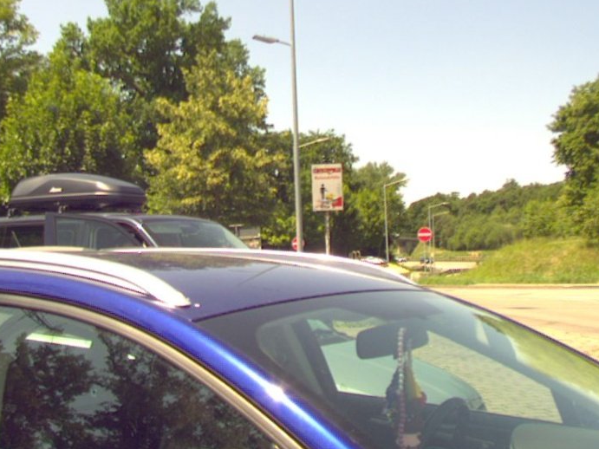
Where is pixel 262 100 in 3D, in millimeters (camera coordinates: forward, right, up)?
(24342, -1118, 3365)

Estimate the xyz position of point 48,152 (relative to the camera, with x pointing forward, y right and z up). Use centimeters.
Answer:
(3294, -988, 277)

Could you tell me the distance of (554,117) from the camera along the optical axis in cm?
5282

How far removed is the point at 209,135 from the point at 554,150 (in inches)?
1371

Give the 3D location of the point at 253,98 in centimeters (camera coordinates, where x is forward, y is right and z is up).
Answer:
(2541, -141, 357)

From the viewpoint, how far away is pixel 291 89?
90.7ft

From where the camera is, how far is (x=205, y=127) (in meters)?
23.9

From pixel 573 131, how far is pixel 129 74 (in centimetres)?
3395

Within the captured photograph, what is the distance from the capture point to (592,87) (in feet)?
175

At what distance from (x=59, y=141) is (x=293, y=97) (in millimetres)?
11070

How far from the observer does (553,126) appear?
175 feet

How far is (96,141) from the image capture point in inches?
1358

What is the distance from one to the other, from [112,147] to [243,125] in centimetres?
1052

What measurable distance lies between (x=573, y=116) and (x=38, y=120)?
3168cm

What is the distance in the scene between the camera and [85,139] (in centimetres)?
3370

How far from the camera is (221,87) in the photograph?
82.1ft

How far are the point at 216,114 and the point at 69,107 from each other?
11.6 m

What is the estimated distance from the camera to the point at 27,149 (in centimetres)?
3361
